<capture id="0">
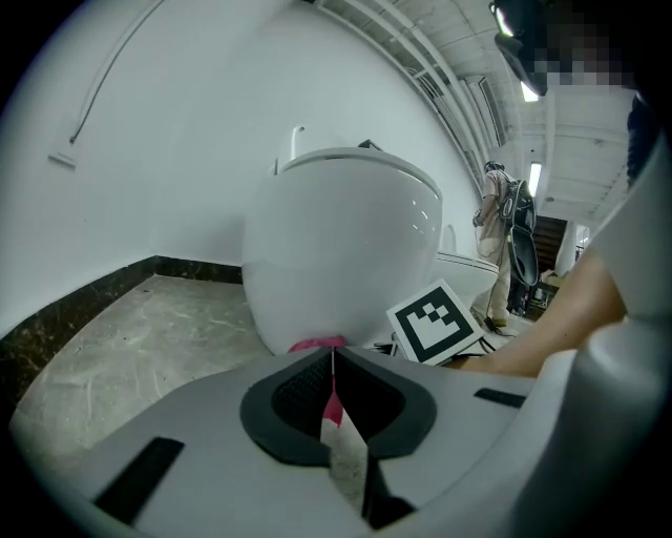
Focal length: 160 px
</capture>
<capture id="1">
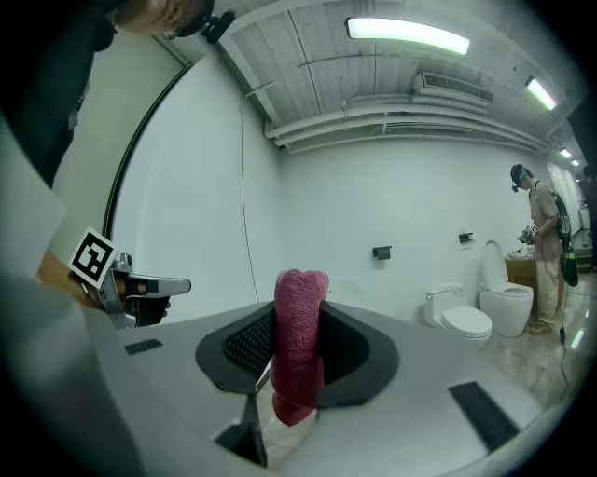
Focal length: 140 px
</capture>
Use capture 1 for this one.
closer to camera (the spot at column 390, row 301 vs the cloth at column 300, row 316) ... The cloth at column 300, row 316.
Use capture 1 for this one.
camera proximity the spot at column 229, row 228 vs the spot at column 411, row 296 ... The spot at column 229, row 228.
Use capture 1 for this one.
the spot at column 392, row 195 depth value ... 141.9 centimetres.
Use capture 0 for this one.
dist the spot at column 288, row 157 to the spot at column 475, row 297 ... 124.2 centimetres.
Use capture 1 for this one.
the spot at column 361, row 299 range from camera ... 111.2 centimetres.
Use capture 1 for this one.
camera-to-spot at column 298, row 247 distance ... 167.5 centimetres.
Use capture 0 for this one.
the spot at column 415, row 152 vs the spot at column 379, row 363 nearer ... The spot at column 379, row 363.
